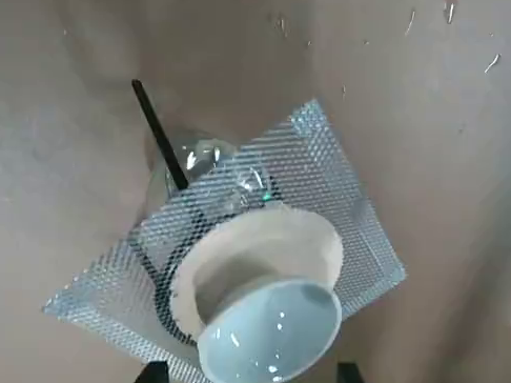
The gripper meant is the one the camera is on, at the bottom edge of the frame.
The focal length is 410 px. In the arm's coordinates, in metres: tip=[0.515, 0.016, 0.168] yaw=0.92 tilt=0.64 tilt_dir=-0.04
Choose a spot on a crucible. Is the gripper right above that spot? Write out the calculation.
Crucible: pixel (266, 328)
Where the gripper would land: (238, 339)
Error right in the image ~ 0.012 m
Error up in the image ~ 0.000 m
Image right, in the arm's axes = (cos(yaw), sin(yaw)) = (cos(0.92), sin(0.92)) = (0.606, 0.796)
Image up, in the arm's axes = (-sin(yaw), cos(yaw)) = (-0.796, 0.606)
Move = error right * image right + error up * image up = 0.012 * (0.606, 0.796) + 0.000 * (-0.796, 0.606) = (0.007, 0.010) m
New position = tip + move = (0.515, 0.016) + (0.007, 0.010) = (0.522, 0.026) m
Length of the move = sqrt(0.007**2 + 0.010**2) = 0.012 m
Lined up (within 0.02 m)? 0.012 < 0.02, so yes
